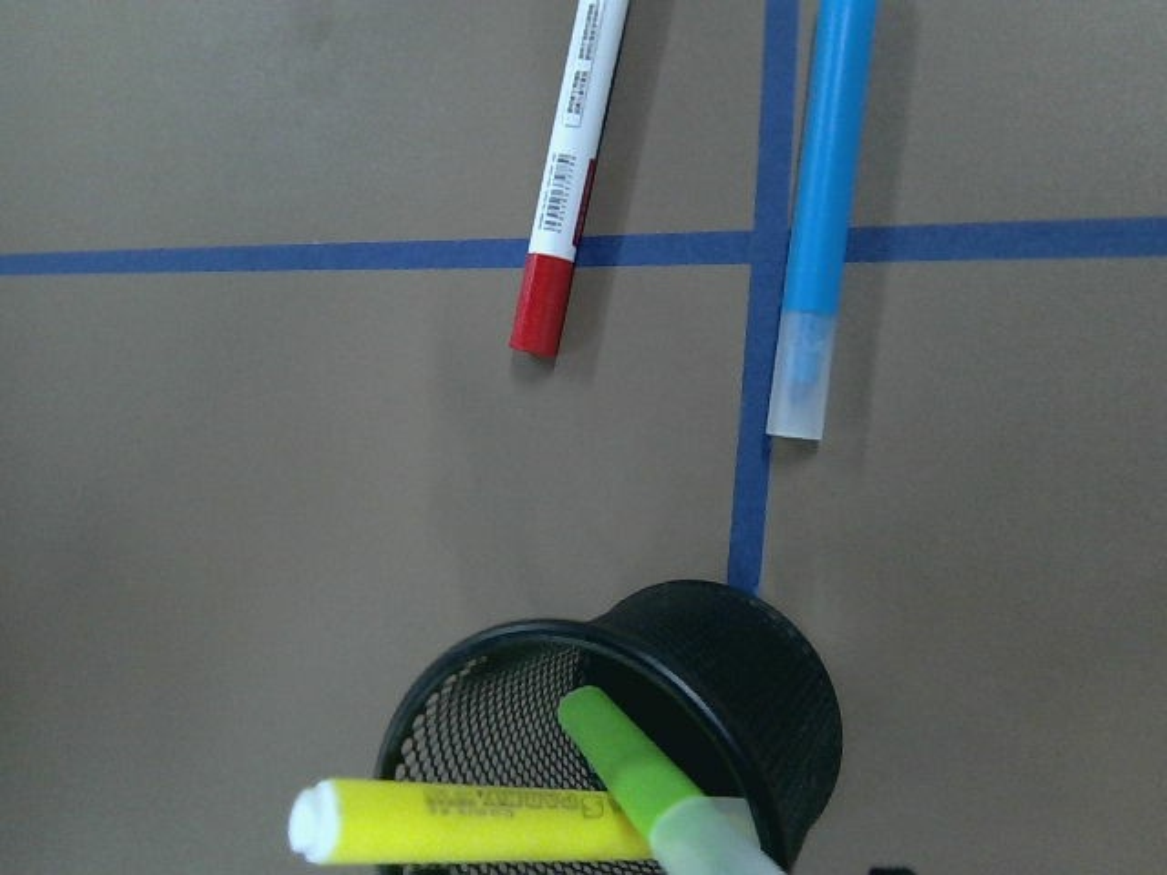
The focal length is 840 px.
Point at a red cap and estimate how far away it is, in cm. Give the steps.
Location: (544, 305)
Edge pixels: (532, 352), (552, 256)
Apparent size = sqrt((552 - 532)**2 + (352 - 256)**2) = 98 px
Real size ~ 3.1 cm
Distance from the camera = focal length * real size / apparent size = 840 * 3.1 / 98 = 26.6 cm
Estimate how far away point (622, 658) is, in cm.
16.4
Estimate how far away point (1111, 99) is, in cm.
21.4
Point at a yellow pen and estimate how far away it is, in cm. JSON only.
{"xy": [476, 826], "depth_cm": 16.1}
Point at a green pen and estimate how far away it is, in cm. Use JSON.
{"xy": [628, 755], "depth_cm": 18.8}
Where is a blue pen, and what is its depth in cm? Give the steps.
Location: (830, 164)
Edge pixels: (794, 215), (848, 222)
Apparent size = sqrt((848 - 794)**2 + (222 - 215)**2) = 54 px
Real size ~ 1.5 cm
Distance from the camera = focal length * real size / apparent size = 840 * 1.5 / 54 = 23.3 cm
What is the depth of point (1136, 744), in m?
0.21
